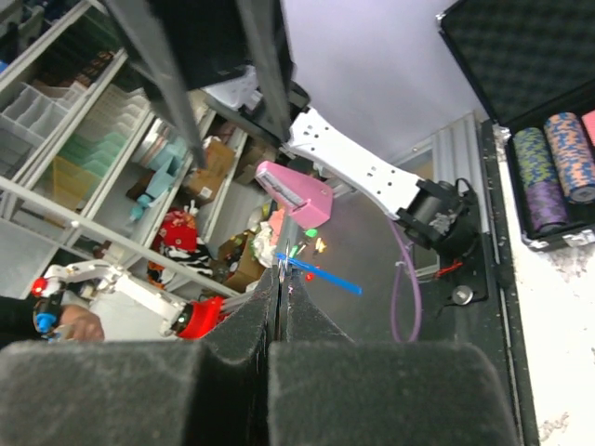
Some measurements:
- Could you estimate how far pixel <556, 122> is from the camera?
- ~50.5 cm
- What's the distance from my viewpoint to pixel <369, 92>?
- ~71.3 cm
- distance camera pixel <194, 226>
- ~207.8 cm
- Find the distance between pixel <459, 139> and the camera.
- ~70.5 cm
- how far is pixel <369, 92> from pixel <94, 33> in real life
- ~225.6 cm
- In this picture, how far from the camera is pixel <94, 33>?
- ~222.2 cm
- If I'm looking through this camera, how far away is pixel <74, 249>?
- ~200.4 cm
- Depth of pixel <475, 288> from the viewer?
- ~52.2 cm
